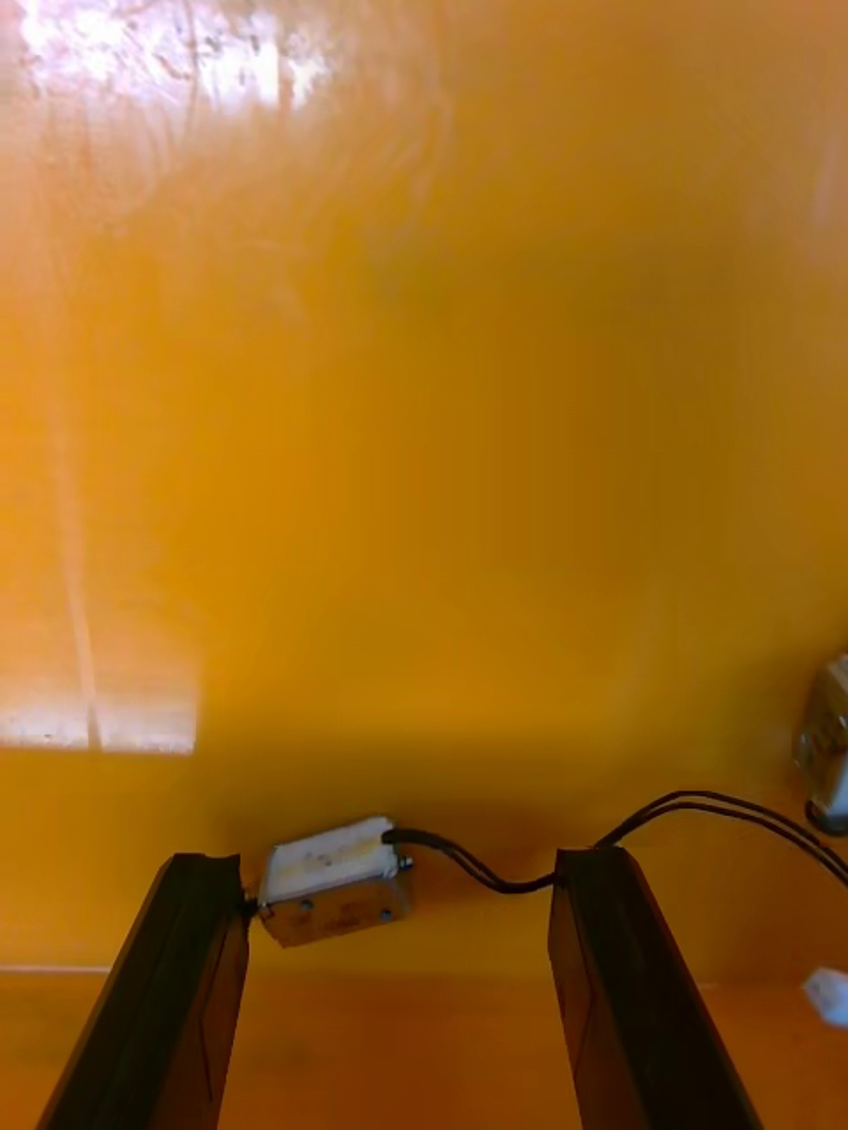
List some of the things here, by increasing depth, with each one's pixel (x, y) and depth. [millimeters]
- silver metal device: [338, 881], 100 mm
- white plastic piece: [338, 857], 103 mm
- black cable: [725, 806], 107 mm

